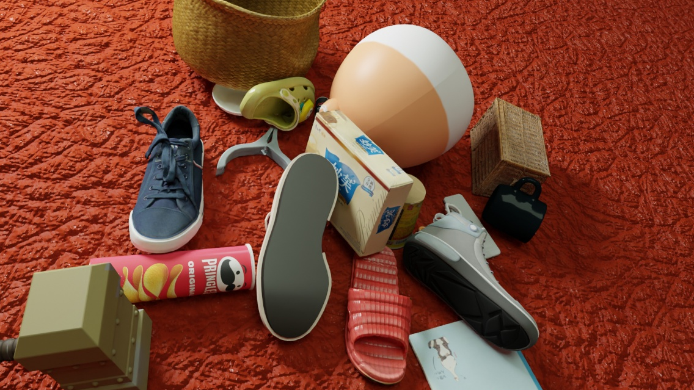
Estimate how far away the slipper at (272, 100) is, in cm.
106.0
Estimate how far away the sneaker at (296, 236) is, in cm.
88.7
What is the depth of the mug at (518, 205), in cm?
105.5
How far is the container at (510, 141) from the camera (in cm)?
115.5
